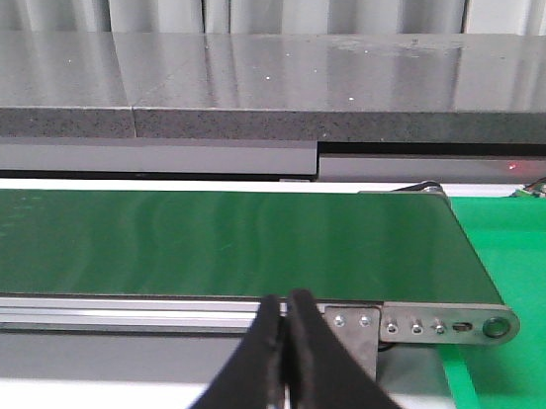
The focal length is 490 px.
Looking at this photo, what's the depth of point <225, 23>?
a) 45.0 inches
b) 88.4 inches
a
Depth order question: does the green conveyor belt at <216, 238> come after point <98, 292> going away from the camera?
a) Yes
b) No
a
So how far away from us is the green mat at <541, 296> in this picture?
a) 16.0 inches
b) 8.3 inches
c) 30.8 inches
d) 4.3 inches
a
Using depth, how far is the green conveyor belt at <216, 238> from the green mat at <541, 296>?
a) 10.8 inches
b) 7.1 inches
a
